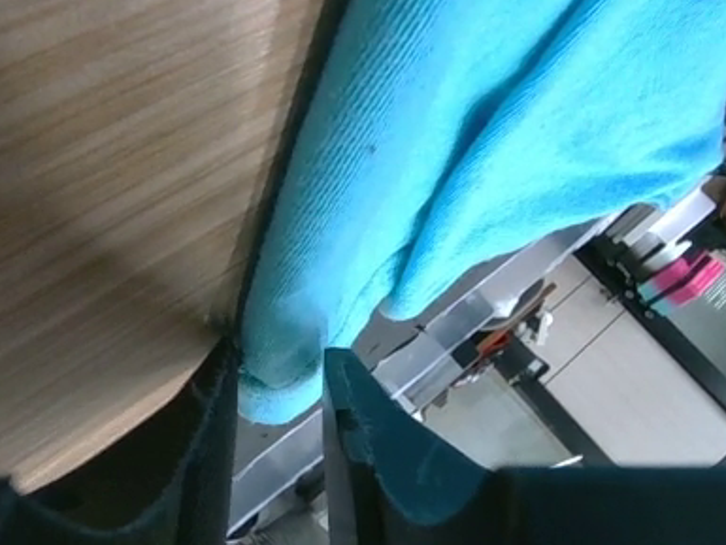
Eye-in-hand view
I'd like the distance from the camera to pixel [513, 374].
3143 millimetres.
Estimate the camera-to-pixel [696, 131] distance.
171 millimetres.
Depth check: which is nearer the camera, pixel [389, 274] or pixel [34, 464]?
Pixel [34, 464].
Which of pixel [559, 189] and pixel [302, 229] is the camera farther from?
Pixel [559, 189].
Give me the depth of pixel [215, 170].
84 millimetres.
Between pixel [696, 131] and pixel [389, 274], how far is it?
76 millimetres.
